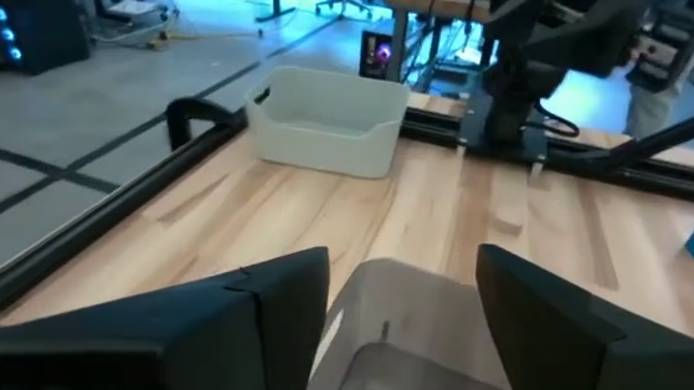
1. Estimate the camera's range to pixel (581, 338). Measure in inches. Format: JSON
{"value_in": 2.4}
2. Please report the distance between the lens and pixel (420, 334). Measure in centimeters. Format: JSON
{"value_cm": 29.3}
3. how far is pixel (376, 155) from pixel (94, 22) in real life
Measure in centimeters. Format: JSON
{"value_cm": 381.2}
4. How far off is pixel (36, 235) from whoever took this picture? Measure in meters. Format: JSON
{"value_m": 1.559}
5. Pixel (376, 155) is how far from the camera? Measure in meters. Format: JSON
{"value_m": 0.487}
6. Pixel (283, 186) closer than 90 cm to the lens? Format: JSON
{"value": true}
